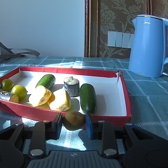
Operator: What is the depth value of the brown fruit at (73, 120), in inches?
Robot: 5.3 in.
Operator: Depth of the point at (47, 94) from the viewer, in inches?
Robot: 8.8 in.
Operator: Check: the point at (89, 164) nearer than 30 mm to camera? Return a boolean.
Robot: False
